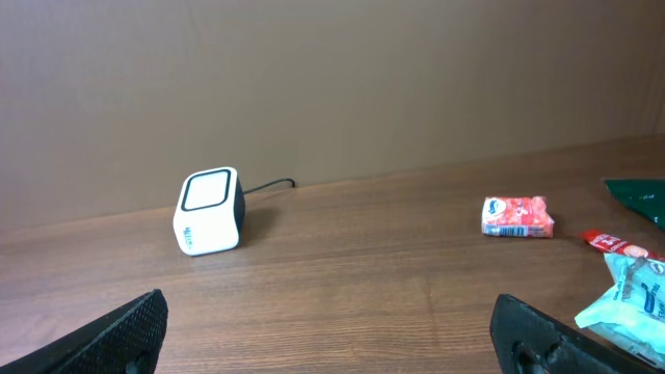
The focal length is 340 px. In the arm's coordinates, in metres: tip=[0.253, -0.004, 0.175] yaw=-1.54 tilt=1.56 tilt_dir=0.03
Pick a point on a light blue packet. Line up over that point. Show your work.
Light blue packet: at (635, 293)
Going straight down, the gripper lands: below the picture
Gap right in the picture ≈ 0.211 m
Gap up in the picture ≈ 0.130 m
Picture right, in the arm's axes = (cos(yaw), sin(yaw)) = (cos(-1.54), sin(-1.54)) = (0.031, -1.000)
Picture up, in the arm's axes = (-sin(yaw), cos(yaw)) = (1.000, 0.031)
Move = gap right × picture right + gap up × picture up = 0.211 × (0.031, -1.000) + 0.130 × (1.000, 0.031) = (0.137, -0.207) m
Target = tip + move = (0.253, -0.004) + (0.137, -0.207) = (0.390, -0.211) m
Length of the move = √(0.137² + (-0.207)²) = 0.248 m
Lined up to begin with (within 0.02 m)? 0.248 ≥ 0.02, so no
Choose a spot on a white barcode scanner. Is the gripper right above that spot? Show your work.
White barcode scanner: at (209, 214)
Going straight down, the gripper lands: below the picture
Gap right in the picture ≈ -0.198 m
Gap up in the picture ≈ 0.338 m
Picture right, in the arm's axes = (cos(yaw), sin(yaw)) = (cos(-1.54), sin(-1.54)) = (0.031, -1.000)
Picture up, in the arm's axes = (-sin(yaw), cos(yaw)) = (1.000, 0.031)
Move = gap right × picture right + gap up × picture up = -0.198 × (0.031, -1.000) + 0.338 × (1.000, 0.031) = (0.332, 0.208) m
Target = tip + move = (0.253, -0.004) + (0.332, 0.208) = (0.585, 0.204) m
Length of the move = √(0.332² + 0.208²) = 0.392 m
Lined up (within 0.02 m)? 0.392 ≥ 0.02, so no
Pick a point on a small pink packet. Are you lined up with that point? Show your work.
Small pink packet: at (516, 217)
Going straight down, the gripper lands: below the picture
Gap right in the picture ≈ 0.190 m
Gap up in the picture ≈ 0.268 m
Picture right, in the arm's axes = (cos(yaw), sin(yaw)) = (cos(-1.54), sin(-1.54)) = (0.031, -1.000)
Picture up, in the arm's axes = (-sin(yaw), cos(yaw)) = (1.000, 0.031)
Move = gap right × picture right + gap up × picture up = 0.190 × (0.031, -1.000) + 0.268 × (1.000, 0.031) = (0.274, -0.182) m
Target = tip + move = (0.253, -0.004) + (0.274, -0.182) = (0.527, -0.186) m
Length of the move = √(0.274² + (-0.182)²) = 0.329 m
Lined up (within 0.02 m)? 0.329 ≥ 0.02, so no
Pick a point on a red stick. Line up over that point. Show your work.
Red stick: at (618, 242)
Going straight down, the gripper lands: below the picture
Gap right in the picture ≈ 0.270 m
Gap up in the picture ≈ 0.219 m
Picture right, in the arm's axes = (cos(yaw), sin(yaw)) = (cos(-1.54), sin(-1.54)) = (0.031, -1.000)
Picture up, in the arm's axes = (-sin(yaw), cos(yaw)) = (1.000, 0.031)
Move = gap right × picture right + gap up × picture up = 0.270 × (0.031, -1.000) + 0.219 × (1.000, 0.031) = (0.227, -0.263) m
Target = tip + move = (0.253, -0.004) + (0.227, -0.263) = (0.480, -0.267) m
Length of the move = √(0.227² + (-0.263)²) = 0.347 m
Lined up to begin with (within 0.02 m)? 0.347 ≥ 0.02, so no
